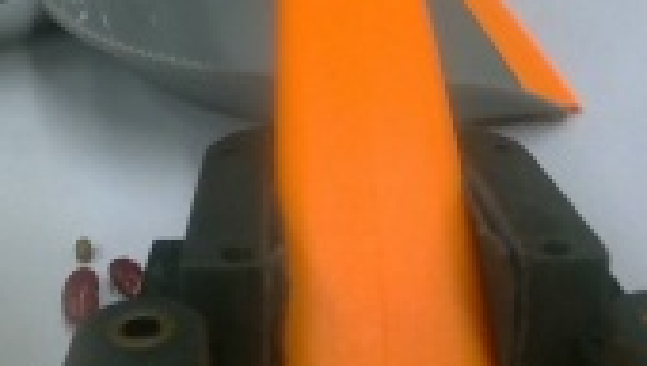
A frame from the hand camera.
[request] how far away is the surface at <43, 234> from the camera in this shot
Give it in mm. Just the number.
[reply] 213
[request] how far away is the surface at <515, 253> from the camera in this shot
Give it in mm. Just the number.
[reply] 77
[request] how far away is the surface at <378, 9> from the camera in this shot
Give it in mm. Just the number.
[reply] 96
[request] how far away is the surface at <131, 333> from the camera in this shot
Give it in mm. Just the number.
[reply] 71
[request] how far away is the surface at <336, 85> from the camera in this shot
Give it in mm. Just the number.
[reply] 92
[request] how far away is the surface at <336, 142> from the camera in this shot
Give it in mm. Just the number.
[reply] 89
